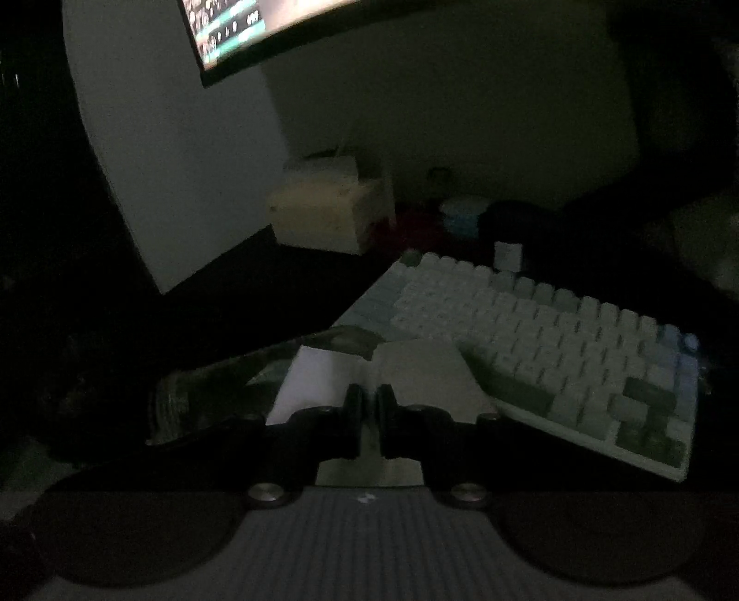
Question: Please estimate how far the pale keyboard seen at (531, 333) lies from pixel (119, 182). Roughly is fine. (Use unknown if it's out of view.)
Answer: 45 inches

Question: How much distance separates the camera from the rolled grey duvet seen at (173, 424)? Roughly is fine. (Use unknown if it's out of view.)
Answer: unknown

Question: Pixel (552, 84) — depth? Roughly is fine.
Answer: 12 inches

